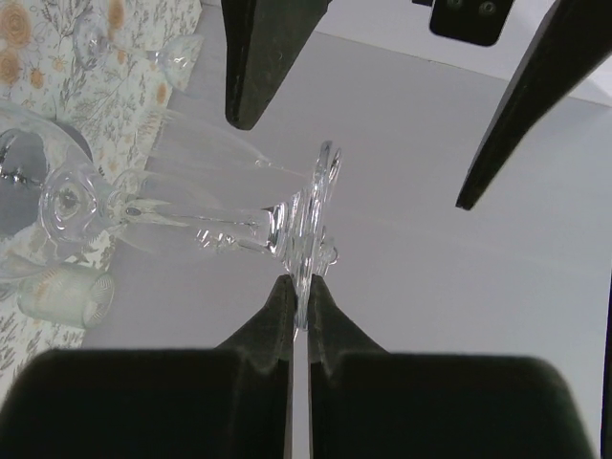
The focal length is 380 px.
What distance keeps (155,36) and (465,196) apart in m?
0.681

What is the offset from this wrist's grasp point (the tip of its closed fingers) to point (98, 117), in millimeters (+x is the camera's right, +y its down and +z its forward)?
(-293, -185, 379)

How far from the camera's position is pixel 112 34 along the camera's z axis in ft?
1.678

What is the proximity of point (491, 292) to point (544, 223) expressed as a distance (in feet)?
0.612

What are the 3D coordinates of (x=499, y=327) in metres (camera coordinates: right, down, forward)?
(0.366, 0.178, 0.707)

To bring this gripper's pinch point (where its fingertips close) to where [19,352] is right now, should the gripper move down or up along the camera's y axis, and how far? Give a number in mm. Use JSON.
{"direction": "down", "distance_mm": 135}

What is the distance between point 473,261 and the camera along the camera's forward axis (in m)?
0.730

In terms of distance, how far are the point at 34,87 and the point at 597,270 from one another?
0.963m

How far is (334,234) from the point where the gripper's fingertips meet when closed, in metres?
0.580

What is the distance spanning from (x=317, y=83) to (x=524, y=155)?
45.8 cm

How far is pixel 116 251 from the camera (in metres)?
0.697

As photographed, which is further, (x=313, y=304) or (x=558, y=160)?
(x=558, y=160)

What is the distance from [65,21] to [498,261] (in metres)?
0.778

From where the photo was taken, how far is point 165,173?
729 mm

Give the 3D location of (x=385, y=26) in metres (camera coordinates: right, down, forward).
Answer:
(0.160, -0.418, 0.752)

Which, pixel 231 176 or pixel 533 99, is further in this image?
pixel 231 176

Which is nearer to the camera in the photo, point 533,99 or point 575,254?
point 533,99

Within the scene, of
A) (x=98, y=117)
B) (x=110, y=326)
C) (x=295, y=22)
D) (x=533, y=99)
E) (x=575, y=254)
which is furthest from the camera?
(x=575, y=254)

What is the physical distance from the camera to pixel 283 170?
0.745m

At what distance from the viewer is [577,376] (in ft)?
2.286

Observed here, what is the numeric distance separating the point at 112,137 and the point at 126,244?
0.706 ft

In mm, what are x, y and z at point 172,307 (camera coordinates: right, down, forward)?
(-247, 136, 692)

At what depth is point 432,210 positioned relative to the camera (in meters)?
0.746

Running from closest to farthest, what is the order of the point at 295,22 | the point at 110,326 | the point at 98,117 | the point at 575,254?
1. the point at 295,22
2. the point at 98,117
3. the point at 110,326
4. the point at 575,254

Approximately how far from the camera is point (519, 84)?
0.101 m

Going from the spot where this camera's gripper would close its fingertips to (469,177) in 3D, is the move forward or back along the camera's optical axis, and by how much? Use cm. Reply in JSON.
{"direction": "back", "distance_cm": 3.5}

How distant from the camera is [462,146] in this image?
0.777m
